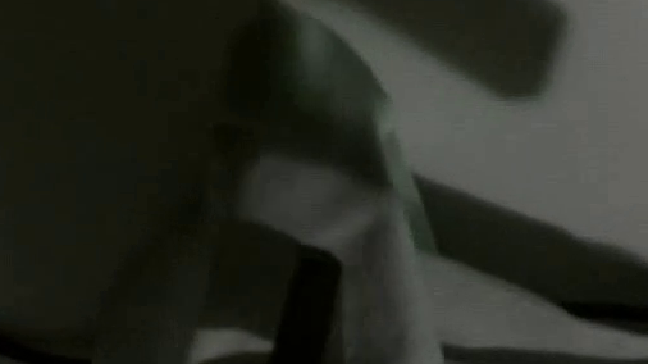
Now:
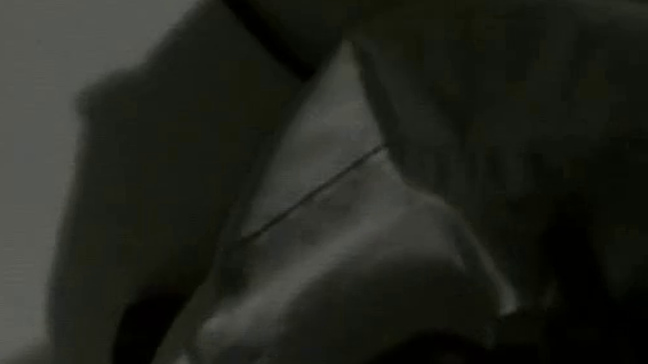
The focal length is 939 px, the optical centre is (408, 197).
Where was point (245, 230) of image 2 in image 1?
out of view
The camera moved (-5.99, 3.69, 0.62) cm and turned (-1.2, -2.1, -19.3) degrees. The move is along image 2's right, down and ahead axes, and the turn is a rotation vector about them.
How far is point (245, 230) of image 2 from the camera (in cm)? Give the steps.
Same point in image 1: out of view, so can't triangulate
Depth by eye ≈ 21.3 cm
